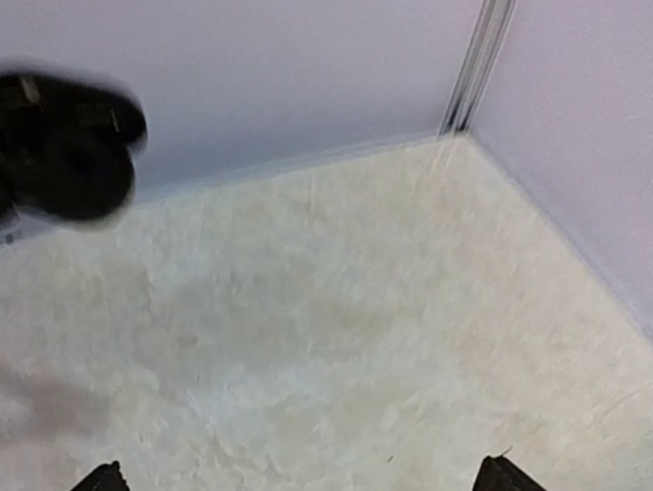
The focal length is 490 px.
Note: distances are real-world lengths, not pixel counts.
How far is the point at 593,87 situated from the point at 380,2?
274mm

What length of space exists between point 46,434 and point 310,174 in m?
0.405

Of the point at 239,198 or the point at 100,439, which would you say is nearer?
the point at 100,439

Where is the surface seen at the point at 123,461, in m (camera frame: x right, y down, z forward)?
(-0.156, 0.169, 0.328)

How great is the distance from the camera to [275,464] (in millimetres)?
351

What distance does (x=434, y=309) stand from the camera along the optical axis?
474 millimetres

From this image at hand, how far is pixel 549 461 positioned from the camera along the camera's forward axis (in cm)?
38.0

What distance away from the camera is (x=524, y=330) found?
0.473 m

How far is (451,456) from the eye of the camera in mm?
375

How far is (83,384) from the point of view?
362mm

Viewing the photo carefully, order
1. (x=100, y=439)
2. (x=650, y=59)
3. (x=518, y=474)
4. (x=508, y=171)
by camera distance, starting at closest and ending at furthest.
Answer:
1. (x=518, y=474)
2. (x=100, y=439)
3. (x=650, y=59)
4. (x=508, y=171)

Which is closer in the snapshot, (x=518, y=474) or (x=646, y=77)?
(x=518, y=474)

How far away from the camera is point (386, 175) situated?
0.597 m

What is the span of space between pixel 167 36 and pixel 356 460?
16.81 inches

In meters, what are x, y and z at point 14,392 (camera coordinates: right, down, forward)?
(-0.264, 0.127, 0.342)

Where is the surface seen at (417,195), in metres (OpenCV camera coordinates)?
(0.111, -0.060, 0.583)

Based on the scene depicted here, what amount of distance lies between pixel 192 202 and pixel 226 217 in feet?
0.144

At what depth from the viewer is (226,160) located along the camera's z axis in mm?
590

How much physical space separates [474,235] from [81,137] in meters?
0.487

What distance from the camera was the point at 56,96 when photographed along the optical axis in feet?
0.459

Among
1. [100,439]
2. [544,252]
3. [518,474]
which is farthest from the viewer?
[544,252]

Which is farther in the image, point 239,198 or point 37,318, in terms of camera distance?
point 239,198

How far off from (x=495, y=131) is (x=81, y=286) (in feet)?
1.901
